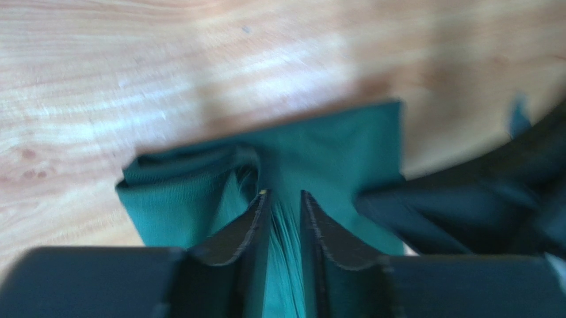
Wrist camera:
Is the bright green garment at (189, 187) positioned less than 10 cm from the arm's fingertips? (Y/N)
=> Y
